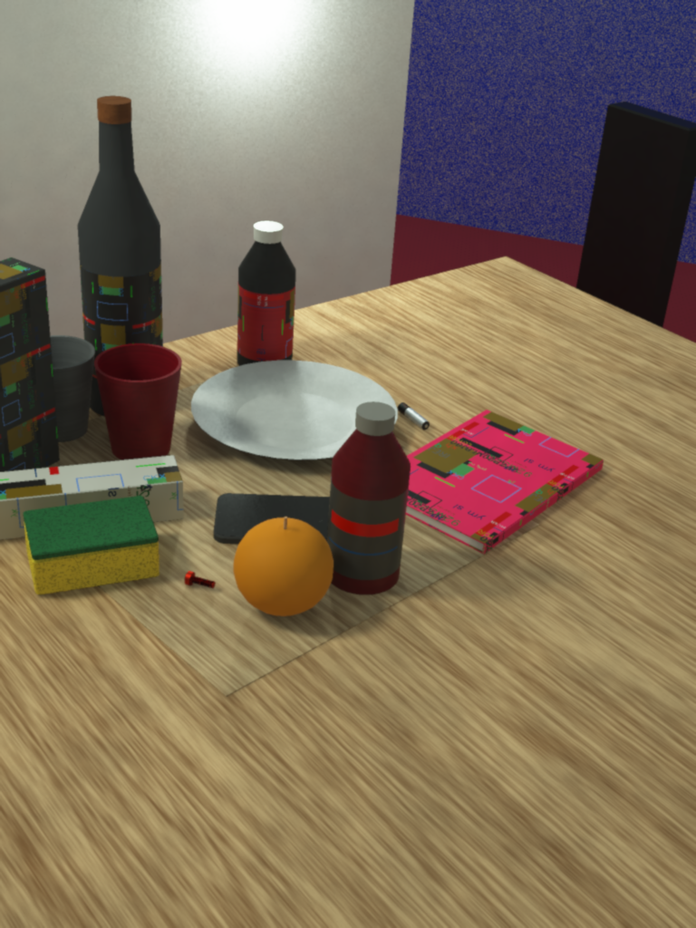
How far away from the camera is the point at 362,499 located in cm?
89.3

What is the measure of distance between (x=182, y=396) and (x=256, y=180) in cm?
50.6

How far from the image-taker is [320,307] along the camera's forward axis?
142.4 centimetres

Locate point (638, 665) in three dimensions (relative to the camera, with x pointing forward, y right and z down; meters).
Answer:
(0.888, 0.220, 0.153)

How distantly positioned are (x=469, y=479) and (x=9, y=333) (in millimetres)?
426

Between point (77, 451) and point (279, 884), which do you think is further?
point (77, 451)

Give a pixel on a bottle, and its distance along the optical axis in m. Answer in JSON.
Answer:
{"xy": [119, 246], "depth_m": 1.066}

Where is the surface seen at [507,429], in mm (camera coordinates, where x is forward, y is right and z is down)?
(1168, 159, -35)

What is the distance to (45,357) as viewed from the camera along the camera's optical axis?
1.02m

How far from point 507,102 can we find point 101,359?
3274 millimetres

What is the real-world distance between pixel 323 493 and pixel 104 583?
0.754 feet

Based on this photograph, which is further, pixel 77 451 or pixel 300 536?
pixel 77 451

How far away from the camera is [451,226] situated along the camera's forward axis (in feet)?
14.05

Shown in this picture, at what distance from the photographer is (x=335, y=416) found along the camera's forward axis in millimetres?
1182

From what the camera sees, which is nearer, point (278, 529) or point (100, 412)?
point (278, 529)

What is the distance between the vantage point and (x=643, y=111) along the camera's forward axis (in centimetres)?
244.4

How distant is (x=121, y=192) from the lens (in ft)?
3.47

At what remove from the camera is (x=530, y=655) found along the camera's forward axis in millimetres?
890
